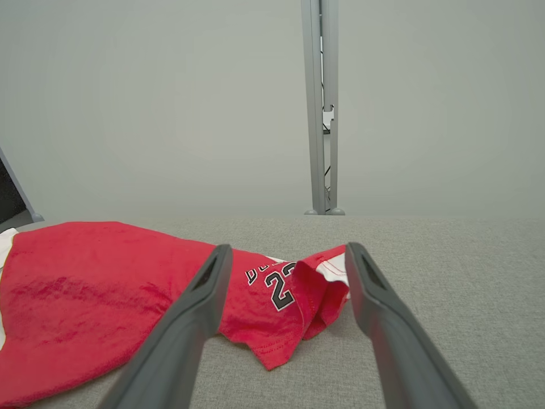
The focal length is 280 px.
How far is the point at x=1, y=165 from where the picture was taken?
[A] 88 cm
[B] 169 cm
B
What distance is the point at x=230, y=182 from the camera at?
[A] 302 cm
[B] 154 cm
[C] 79 cm
C
Compute the depth of the point at x=280, y=229 in camera coordinates.
[A] 42 cm
[B] 78 cm
[C] 267 cm
[D] 144 cm
A
At what distance from the camera does the point at x=31, y=100 appear?
[A] 81 cm
[B] 149 cm
[C] 44 cm
A
